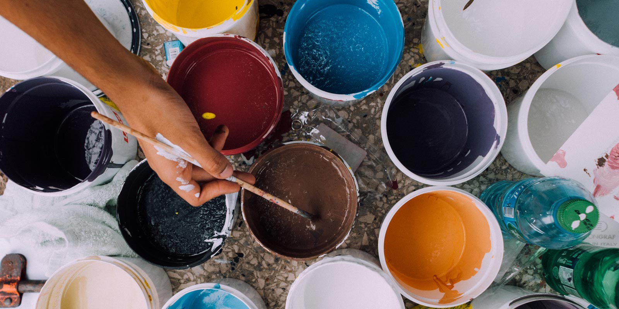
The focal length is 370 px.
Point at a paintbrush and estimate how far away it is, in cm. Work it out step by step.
Location: (196, 163)
Opposite edges: (90, 113), (315, 217)
Apparent size = √((315 − 90)² + (217 − 113)²) = 248 px
Real size ≈ 25.3 cm
Depth = focal length × real size ÷ apparent size = 370 × 25.3 ÷ 248 = 37.7 cm
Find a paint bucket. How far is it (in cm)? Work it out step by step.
Location: (444, 123)
Opposite edges: (394, 162), (493, 83)
Apparent size = √((493 − 394)² + (162 − 83)²) = 127 px
Real size ≈ 16.9 cm
Depth = focal length × real size ÷ apparent size = 370 × 16.9 ÷ 127 = 49.2 cm
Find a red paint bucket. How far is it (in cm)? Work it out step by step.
Location: (230, 89)
Opposite edges: (192, 43), (267, 134)
Apparent size = √((267 − 192)² + (134 − 43)²) = 118 px
Real size ≈ 15.6 cm
Depth = focal length × real size ÷ apparent size = 370 × 15.6 ÷ 118 = 48.9 cm
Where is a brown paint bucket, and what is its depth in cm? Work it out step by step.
Location: (306, 193)
Opposite edges: (284, 258), (320, 145)
Apparent size = √((320 − 284)² + (258 − 145)²) = 119 px
Real size ≈ 15.4 cm
Depth = focal length × real size ÷ apparent size = 370 × 15.4 ÷ 119 = 47.9 cm
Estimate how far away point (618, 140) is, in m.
0.464
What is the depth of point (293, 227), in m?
0.490
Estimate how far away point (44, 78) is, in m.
0.449
